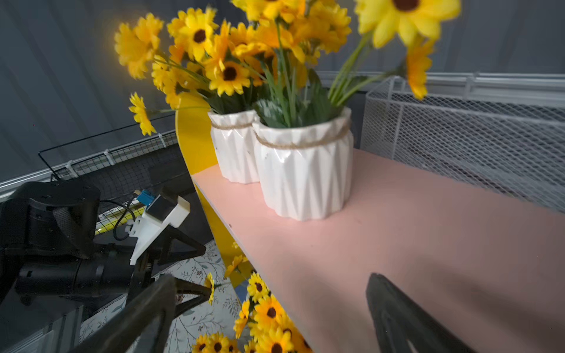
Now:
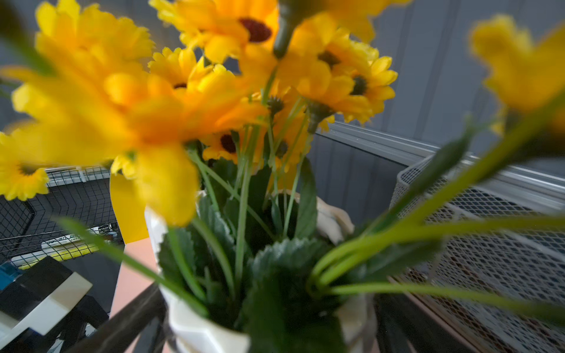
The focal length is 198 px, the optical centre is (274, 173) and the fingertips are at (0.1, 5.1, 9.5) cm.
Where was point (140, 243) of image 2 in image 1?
[208, 171]
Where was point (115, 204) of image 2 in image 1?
[181, 148]
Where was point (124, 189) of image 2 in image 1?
[193, 133]
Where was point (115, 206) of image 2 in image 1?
[181, 150]
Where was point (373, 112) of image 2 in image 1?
[341, 43]
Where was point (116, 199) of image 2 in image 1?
[183, 142]
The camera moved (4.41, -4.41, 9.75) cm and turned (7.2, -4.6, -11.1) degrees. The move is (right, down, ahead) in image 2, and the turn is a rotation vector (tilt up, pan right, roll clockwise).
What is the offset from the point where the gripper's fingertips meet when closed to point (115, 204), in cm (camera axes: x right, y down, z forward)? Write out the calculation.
Same point in image 1: (181, 148)
Lens distortion: small
Without the rotation = (181, 148) rotated by (-7.2, 4.6, 11.1) degrees = (205, 158)
Shift in x = 205 - 115 = 90 px
Pixels from centre = 205 - 274 = -69 px
Depth = (focal length × move right - pixels from centre × move ahead) / shift = (198 × 4.41 - (-69) × 9.75) / 90 = (873.18 - (-672.75)) / 90 = 1545.93 / 90 = 17.2 cm
Right of the camera ≈ -13.8 cm
Down from the camera ≈ 2.5 cm
From the fingertips = (right, down, depth) - fingertips = (-13.8, 2.5, 17.2) - (0.1, 5.1, 9.5) = (-13.9, -2.6, 7.7) cm
Between the fingers? no
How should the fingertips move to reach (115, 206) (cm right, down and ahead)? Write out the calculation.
Same point in image 1: (181, 150)
Lens distortion: small
Without the rotation = (181, 150) rotated by (-7.2, 4.6, 11.1) degrees = (204, 160)
Shift in x = 204 - 115 = 89 px
Pixels from centre = 204 - 274 = -70 px
Depth = (focal length × move right - pixels from centre × move ahead) / shift = (198 × 4.41 - (-70) × 9.75) / 89 = (873.18 - (-682.5)) / 89 = 1555.68 / 89 = 17.5 cm
Right of the camera ≈ -14.0 cm
Down from the camera ≈ 2.7 cm
From the fingertips = (right, down, depth) - fingertips = (-14.0, 2.7, 17.5) - (0.1, 5.1, 9.5) = (-14.1, -2.4, 8.0) cm
Between the fingers? no
